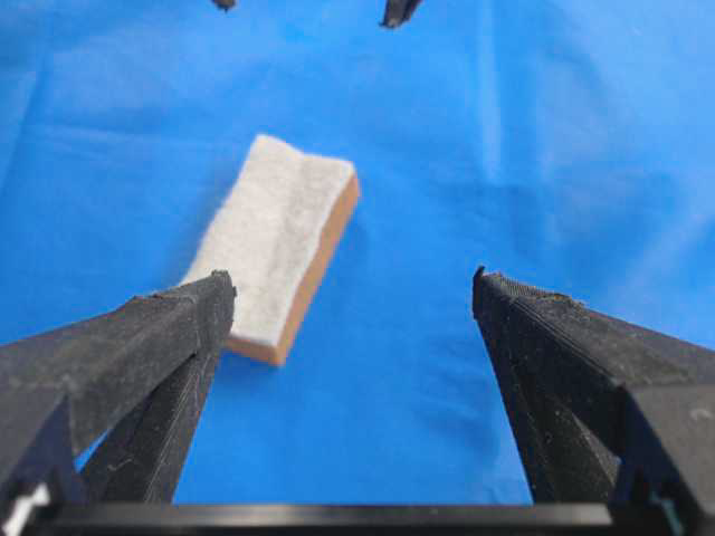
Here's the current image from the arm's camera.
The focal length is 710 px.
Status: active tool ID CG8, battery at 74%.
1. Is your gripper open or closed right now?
My gripper is open, with a wide gap between its fingers.
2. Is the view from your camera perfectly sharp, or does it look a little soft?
The view looks a little soft, with some blur.
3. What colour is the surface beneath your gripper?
Bright blue.
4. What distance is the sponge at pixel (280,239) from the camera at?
33.4 centimeters
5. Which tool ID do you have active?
My active tool ID is CG8.
